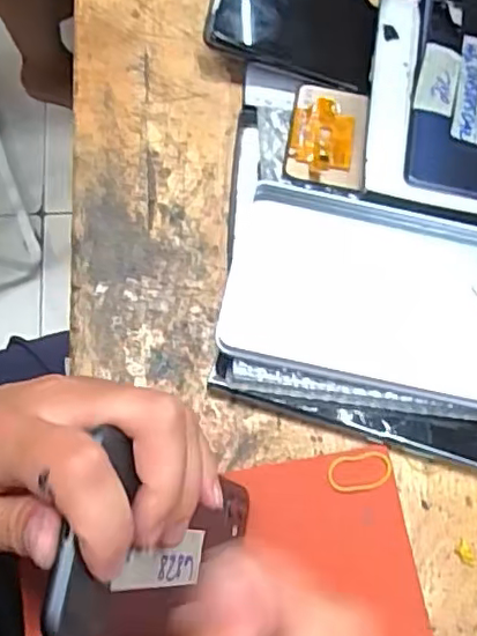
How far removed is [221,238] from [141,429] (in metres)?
0.201

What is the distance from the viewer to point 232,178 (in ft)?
1.424

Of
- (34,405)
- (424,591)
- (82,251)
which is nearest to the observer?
(34,405)

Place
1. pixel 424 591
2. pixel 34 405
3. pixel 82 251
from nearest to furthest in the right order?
pixel 34 405
pixel 424 591
pixel 82 251

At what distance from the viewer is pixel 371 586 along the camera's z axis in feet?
1.158

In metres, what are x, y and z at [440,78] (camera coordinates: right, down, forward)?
(0.125, -0.146, 0.424)

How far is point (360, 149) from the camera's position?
41.4 centimetres

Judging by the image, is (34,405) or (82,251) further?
(82,251)

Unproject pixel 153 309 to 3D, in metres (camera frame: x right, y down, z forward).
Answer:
(-0.050, -0.004, 0.401)

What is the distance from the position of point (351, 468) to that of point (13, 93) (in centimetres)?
111.2

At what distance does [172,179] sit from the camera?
1.412ft

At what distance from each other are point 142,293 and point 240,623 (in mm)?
239

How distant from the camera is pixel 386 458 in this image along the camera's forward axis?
0.371 metres

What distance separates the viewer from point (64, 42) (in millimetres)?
1208

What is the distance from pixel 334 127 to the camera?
1.382 feet

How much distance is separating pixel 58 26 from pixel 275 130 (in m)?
0.921

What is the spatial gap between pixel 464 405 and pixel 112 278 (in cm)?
21.4

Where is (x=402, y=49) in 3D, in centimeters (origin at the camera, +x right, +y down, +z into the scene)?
(10.7, -17.3, 44.8)

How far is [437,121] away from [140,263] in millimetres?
199

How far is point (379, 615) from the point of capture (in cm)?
34.7

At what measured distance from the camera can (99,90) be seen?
0.448 m

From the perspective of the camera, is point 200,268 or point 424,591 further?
point 200,268
